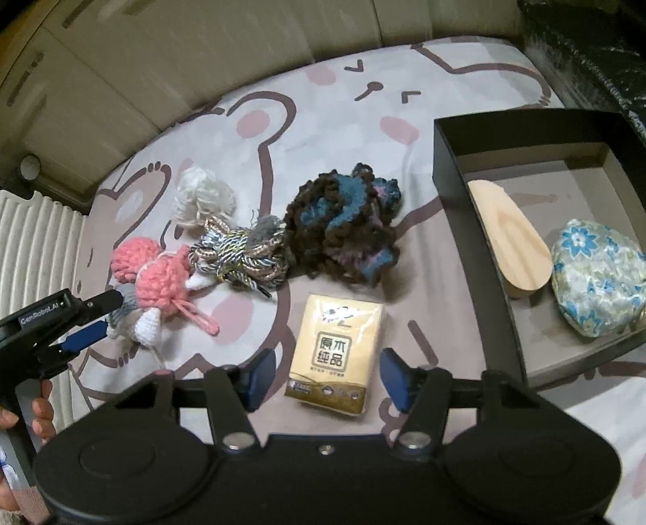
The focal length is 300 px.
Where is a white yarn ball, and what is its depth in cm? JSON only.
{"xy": [202, 196], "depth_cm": 24.2}
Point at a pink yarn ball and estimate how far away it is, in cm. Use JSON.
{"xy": [135, 252], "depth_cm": 25.4}
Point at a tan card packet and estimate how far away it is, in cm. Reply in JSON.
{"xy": [333, 362], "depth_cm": 18.2}
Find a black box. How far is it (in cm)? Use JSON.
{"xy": [566, 164], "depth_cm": 19.7}
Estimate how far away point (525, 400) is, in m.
0.066
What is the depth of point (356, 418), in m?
0.191
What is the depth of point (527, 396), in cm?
6.7
